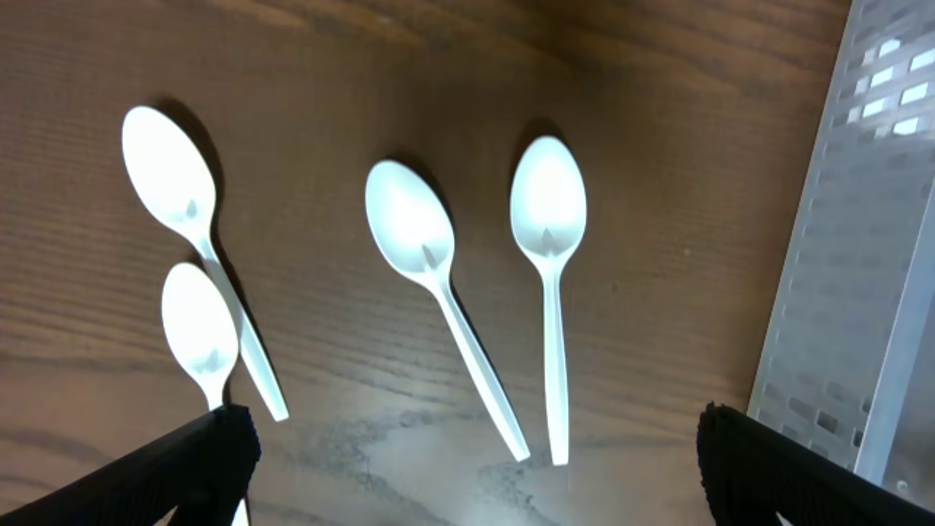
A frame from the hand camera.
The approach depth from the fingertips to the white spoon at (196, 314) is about 129 millimetres.
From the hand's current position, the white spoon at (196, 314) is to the left.
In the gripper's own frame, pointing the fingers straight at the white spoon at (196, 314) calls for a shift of 137 millimetres to the left and 54 millimetres down.
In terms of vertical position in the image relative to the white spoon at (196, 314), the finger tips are further down.
